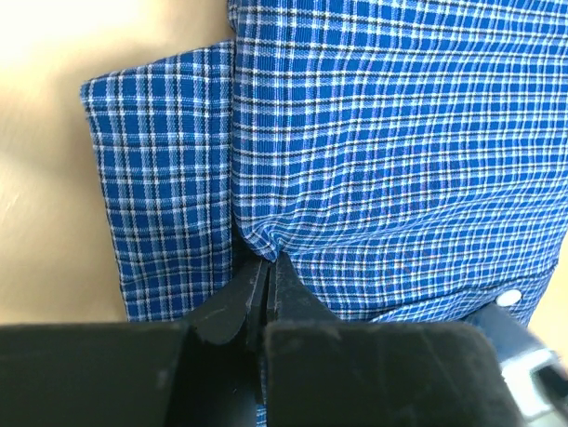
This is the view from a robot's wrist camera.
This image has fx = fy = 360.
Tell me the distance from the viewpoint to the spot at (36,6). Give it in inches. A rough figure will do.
4 inches.
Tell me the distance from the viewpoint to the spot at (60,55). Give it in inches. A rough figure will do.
4 inches.
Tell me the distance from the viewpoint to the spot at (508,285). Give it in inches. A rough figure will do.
8 inches.
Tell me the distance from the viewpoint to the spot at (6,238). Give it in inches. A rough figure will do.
4 inches.
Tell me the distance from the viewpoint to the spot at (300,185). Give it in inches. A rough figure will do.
5 inches.
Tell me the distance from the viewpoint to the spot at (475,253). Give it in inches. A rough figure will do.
7 inches.
